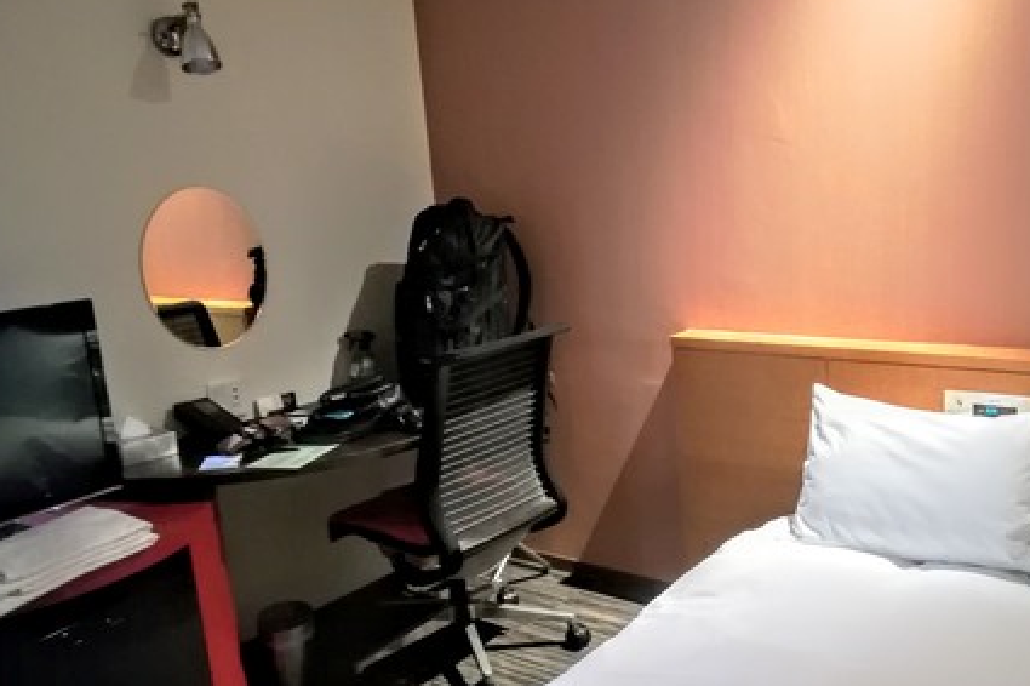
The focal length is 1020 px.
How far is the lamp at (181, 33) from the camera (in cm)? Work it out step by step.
Edges: (184, 2), (213, 73)
Physical size parallel to the image plane ≈ 20.2 cm
Apparent size = sqrt((213 - 184)^2 + (73 - 2)^2) = 77 px
Depth = focal length * physical size / apparent size = 1020 * 20.2 / 77 = 267.6 cm
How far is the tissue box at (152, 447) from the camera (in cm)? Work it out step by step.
Edges: (120, 454), (178, 444)
Physical size parallel to the image plane ≈ 15.4 cm
Apparent size = sqrt((178 - 120)^2 + (454 - 444)^2) = 59 px
Depth = focal length * physical size / apparent size = 1020 * 15.4 / 59 = 266.2 cm
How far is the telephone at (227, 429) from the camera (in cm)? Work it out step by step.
Edges: (174, 426), (294, 426)
Physical size parallel to the image plane ≈ 33.2 cm
Apparent size = 294 - 174 = 120 px
Depth = focal length * physical size / apparent size = 1020 * 33.2 / 120 = 282.2 cm
